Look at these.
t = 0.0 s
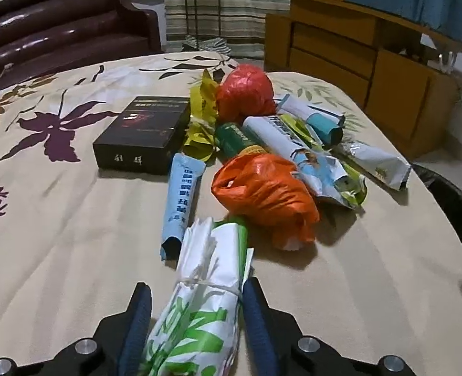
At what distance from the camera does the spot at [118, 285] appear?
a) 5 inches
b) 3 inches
a) 5 inches
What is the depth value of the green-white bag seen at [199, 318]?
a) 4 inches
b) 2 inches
a) 4 inches
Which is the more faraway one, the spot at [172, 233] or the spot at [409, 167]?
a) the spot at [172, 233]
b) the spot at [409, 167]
b) the spot at [409, 167]
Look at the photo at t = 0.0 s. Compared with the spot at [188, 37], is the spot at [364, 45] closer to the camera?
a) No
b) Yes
b) Yes
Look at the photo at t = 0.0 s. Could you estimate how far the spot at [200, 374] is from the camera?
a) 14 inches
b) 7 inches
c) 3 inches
c) 3 inches
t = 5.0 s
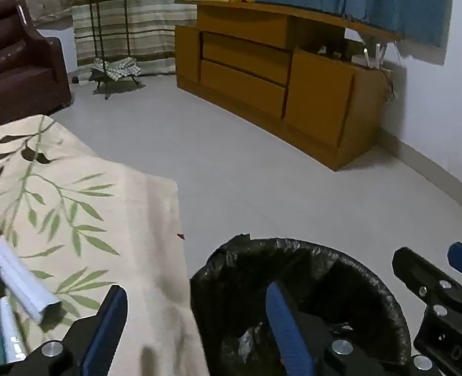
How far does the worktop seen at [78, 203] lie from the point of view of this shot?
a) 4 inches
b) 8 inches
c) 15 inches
b) 8 inches
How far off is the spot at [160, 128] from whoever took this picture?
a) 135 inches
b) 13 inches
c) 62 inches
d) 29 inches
c) 62 inches
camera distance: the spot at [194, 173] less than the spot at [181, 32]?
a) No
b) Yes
b) Yes
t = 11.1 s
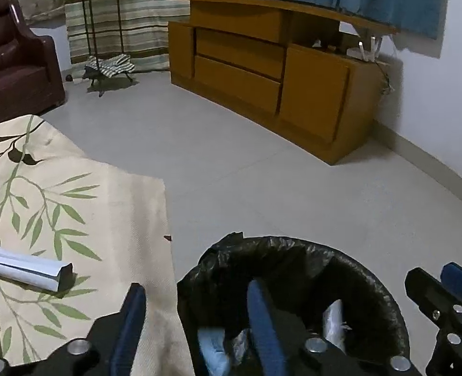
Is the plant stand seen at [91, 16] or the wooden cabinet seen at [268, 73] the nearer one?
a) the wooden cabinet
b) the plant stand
a) the wooden cabinet
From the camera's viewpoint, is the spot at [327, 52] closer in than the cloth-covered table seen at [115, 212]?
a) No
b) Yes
a) No
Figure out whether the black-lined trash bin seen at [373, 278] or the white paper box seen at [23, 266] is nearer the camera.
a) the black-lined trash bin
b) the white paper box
b) the white paper box
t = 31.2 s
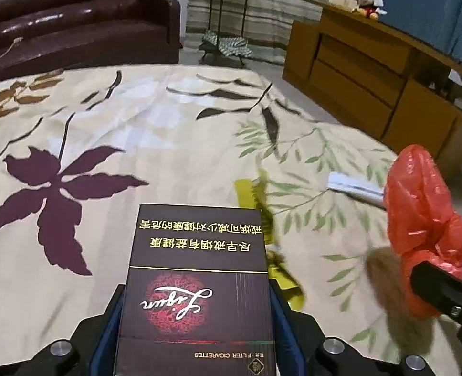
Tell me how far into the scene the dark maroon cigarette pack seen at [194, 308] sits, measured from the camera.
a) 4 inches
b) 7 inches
a) 4 inches
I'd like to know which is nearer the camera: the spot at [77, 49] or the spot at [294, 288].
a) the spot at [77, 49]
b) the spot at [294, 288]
b) the spot at [294, 288]
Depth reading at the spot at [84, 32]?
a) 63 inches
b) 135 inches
a) 63 inches
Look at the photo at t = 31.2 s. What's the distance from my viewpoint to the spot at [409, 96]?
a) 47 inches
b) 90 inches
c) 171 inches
a) 47 inches
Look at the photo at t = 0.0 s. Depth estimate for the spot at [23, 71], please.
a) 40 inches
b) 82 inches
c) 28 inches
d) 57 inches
d) 57 inches
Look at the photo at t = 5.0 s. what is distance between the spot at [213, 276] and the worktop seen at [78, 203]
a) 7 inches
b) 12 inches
a) 7 inches
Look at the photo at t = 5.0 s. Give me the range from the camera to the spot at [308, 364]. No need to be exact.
3 inches
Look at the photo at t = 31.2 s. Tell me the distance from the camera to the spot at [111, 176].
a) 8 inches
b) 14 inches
a) 8 inches
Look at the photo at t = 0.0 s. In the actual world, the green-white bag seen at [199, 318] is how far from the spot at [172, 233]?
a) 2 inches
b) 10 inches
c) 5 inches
a) 2 inches
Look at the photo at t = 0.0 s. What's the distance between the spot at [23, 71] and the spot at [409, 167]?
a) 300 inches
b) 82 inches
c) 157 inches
b) 82 inches
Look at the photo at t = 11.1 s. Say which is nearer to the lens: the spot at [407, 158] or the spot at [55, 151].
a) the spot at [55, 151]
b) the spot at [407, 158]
a) the spot at [55, 151]
